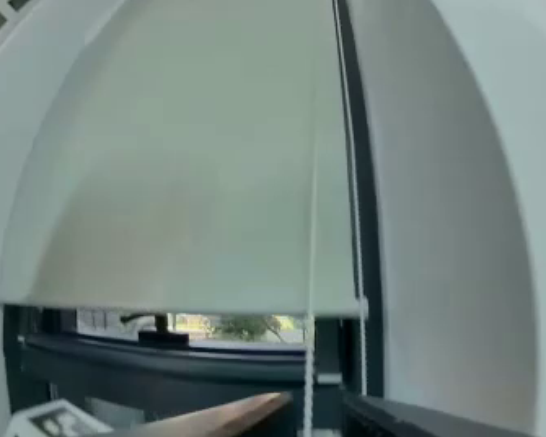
The Euclidean distance from the roller blind at <191, 142> to pixel <142, 379> measures 14.4 inches.
The Euclidean distance from pixel <235, 281> to pixel <344, 294> measures 5.0 inches.
The Euclidean distance from pixel <198, 379> to pixel <150, 382> measures 3.4 inches.
The Euclidean distance from pixel <361, 139> to pixel <268, 75> measures 7.4 inches.
The distance from the camera to pixel <344, 294> is 10.1 inches.
Measured from the camera, pixel <150, 382> is 12.5 inches away.
By my estimate, the roller blind at <191, 142> is 14.4 inches from the camera.
The camera sees pixel <142, 379> at a depth of 12.7 inches.
